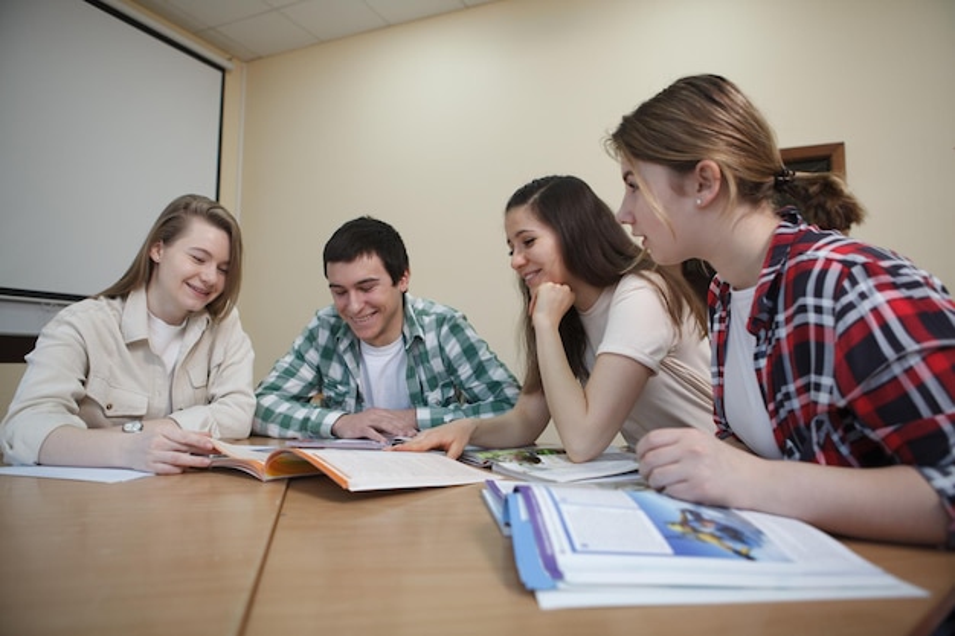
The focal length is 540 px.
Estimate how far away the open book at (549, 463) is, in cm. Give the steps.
Edge pixels: (464, 462), (637, 463)
Physical span ≈ 30.3 cm
Span in pixels = √((637 − 464)² + (463 − 462)²) = 173 px
Distance from the camera = focal length × physical span / span in pixels = 540 × 30.3 / 173 = 94.6 cm
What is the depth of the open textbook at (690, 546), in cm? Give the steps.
Edge pixels: (526, 588), (921, 588)
Physical span ≈ 32.1 cm
Span in pixels = 921 − 526 = 395 px
Distance from the camera = focal length × physical span / span in pixels = 540 × 32.1 / 395 = 43.9 cm
